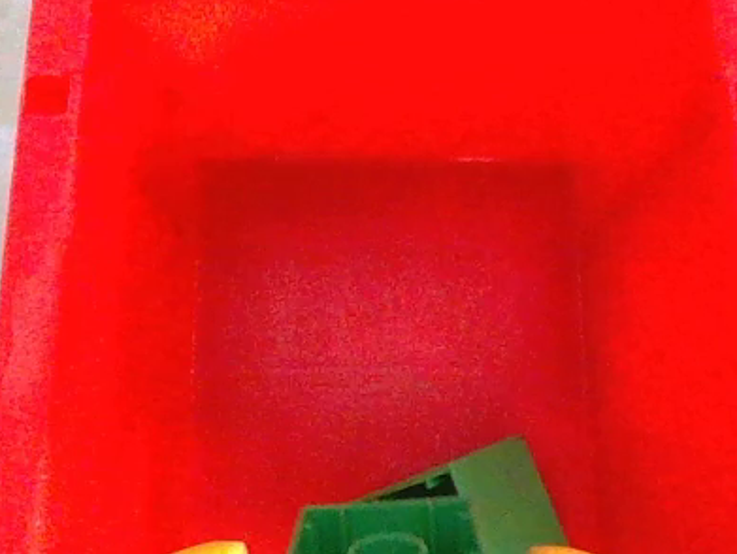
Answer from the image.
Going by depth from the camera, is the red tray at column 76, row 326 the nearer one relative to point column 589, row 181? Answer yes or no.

yes

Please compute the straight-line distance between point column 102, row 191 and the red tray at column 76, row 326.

24 mm

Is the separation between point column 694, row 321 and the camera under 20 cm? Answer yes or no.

yes

